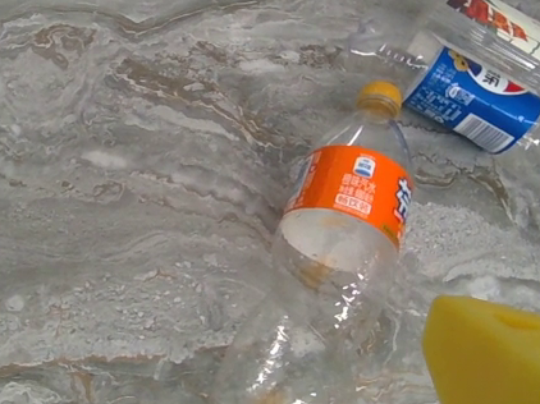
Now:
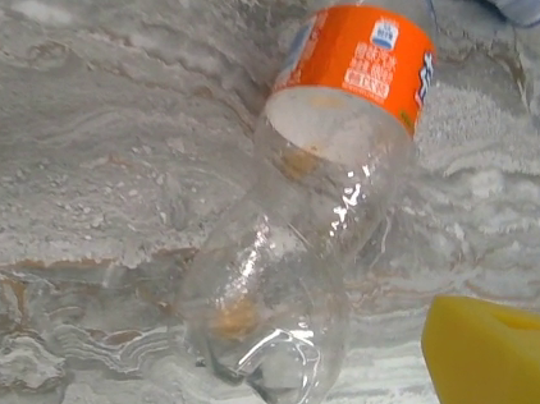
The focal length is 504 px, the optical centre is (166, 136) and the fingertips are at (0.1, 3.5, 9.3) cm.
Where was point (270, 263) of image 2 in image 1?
[290, 353]
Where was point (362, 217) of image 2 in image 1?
[362, 312]
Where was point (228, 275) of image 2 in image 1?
[257, 367]
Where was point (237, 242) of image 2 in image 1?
[264, 339]
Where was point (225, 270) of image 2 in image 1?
[255, 363]
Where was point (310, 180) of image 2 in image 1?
[316, 283]
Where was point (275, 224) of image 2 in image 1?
[294, 322]
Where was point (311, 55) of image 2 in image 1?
[310, 184]
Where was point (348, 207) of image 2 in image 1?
[348, 304]
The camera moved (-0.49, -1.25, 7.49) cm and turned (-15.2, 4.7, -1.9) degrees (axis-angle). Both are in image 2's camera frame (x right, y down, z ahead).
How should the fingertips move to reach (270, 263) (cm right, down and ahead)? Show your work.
In image 1: (290, 353)
Lens distortion: small
With the camera's turn undone = (290, 353) rotated by (15.2, -4.7, 1.9) degrees = (235, 208)
Disparity in y = 208 - 263 = -55 px
Pixels from centre = 208 - 136 = 72 px
Depth = (focal length × move down - pixels from centre × move ahead) / disparity = (504 × (-1.25) - 72 × 7.49) / (-55) = (-630 - 539.28) / (-55) = -1169.28 / (-55) = 21.3 cm
Right of the camera = (x - centre x) × depth / focal length = (270 - 166) × 21.3 / 504 = 4.4 cm
Down from the camera = (y - centre y) × depth / focal length = (263 - 136) × 21.3 / 504 = 5.4 cm
From the fingertips = (right, down, depth) - fingertips = (4.4, 5.4, 21.3) - (0.1, 3.5, 9.3) = (4.3, 1.9, 12.0) cm
Would the fingertips close on that exact spot? no
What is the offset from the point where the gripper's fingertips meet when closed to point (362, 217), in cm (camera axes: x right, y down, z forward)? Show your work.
In image 1: (362, 312)
Lens distortion: small
With the camera's turn undone = (362, 312) rotated by (15.2, -4.7, 1.9) degrees = (303, 174)
Disparity in x = 303 - 362 = -59 px
Pixels from centre = 303 - 166 = 137 px
Depth = (focal length × move right - pixels from centre × move ahead) / disparity = (504 × (-0.49) - 137 × 7.49) / (-59) = (-246.96 - 1026.13) / (-59) = -1273.09 / (-59) = 21.6 cm
Right of the camera = (x - centre x) × depth / focal length = (362 - 166) × 21.6 / 504 = 8.4 cm
Down from the camera = (y - centre y) × depth / focal length = (217 - 136) × 21.6 / 504 = 3.5 cm
From the fingertips = (right, down, depth) - fingertips = (8.4, 3.5, 21.6) - (0.1, 3.5, 9.3) = (8.3, 0.0, 12.3) cm
Would the fingertips close on that exact spot? no
